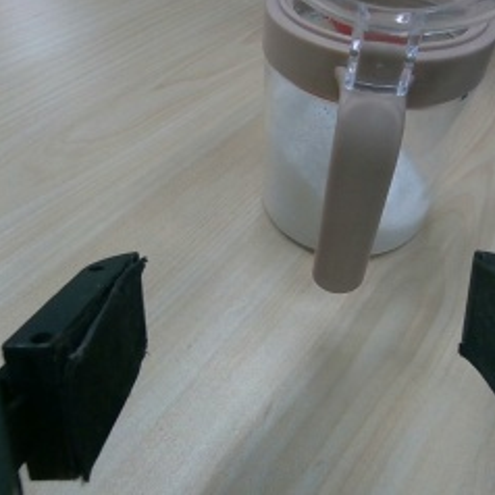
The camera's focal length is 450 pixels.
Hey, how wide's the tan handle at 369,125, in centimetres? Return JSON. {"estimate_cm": 1.7}
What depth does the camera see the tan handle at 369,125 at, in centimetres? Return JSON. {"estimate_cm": 12.0}
